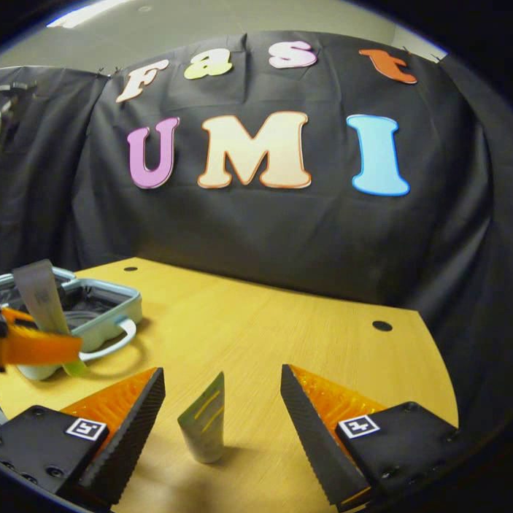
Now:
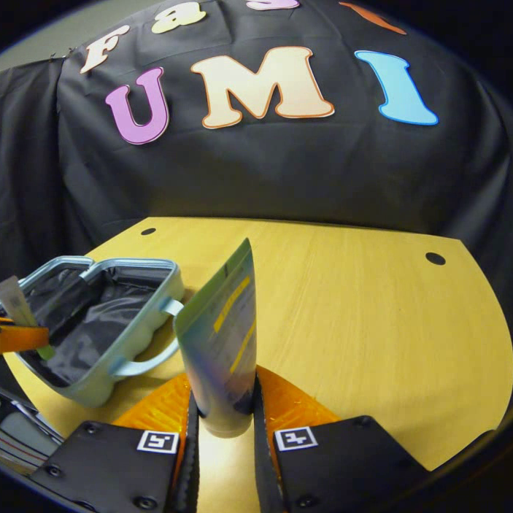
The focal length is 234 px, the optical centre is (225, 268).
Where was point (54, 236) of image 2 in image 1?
[48, 249]
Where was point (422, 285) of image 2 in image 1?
[360, 348]
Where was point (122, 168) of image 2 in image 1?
[124, 206]
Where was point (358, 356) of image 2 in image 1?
[270, 396]
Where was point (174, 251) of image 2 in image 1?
[146, 289]
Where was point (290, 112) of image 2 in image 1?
[272, 181]
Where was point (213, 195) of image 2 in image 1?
[192, 247]
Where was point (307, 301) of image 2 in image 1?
[239, 346]
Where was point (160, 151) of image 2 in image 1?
[159, 199]
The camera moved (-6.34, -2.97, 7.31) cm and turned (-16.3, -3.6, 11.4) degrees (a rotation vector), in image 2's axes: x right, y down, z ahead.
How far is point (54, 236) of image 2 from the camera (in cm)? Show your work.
Same point in image 1: (48, 249)
Lens distortion: too large to triangulate
Depth: about 77.9 cm
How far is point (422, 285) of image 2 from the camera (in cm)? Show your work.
Same point in image 1: (360, 348)
Lens distortion: too large to triangulate
Depth: about 33.6 cm
